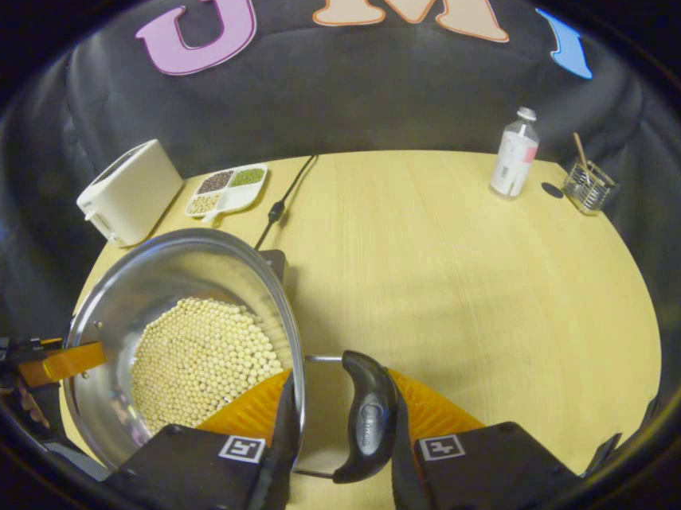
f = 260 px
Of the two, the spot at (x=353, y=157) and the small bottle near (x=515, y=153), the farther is the spot at (x=353, y=157).
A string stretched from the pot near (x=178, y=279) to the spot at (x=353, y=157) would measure 431 millimeters.
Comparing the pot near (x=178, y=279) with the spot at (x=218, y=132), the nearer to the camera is the pot near (x=178, y=279).
